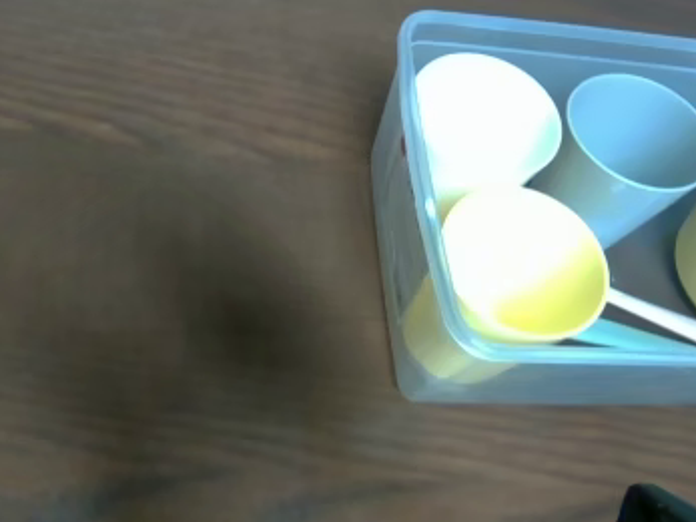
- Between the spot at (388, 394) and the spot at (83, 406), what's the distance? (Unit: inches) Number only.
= 5.9
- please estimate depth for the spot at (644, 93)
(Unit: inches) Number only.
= 14.2
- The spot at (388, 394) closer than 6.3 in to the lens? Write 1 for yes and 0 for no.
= 0
